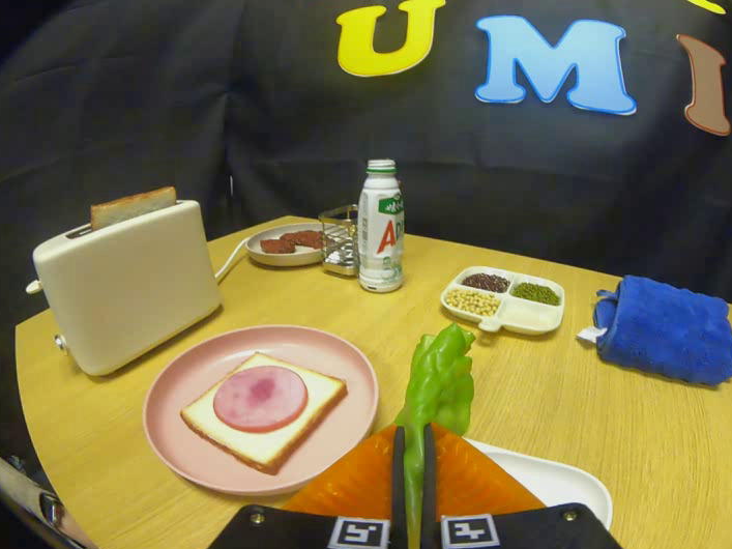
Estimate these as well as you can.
### the camera and point (353, 112) less than 200 cm apart?
Yes.

### the camera and point (328, 91) less than 30 cm apart?
No.

### the camera and point (235, 155) less than 70 cm apart?
No.

### the camera and point (339, 409) less than 11 cm apart?
No.

### the camera and point (468, 156) less than 100 cm apart?
Yes.

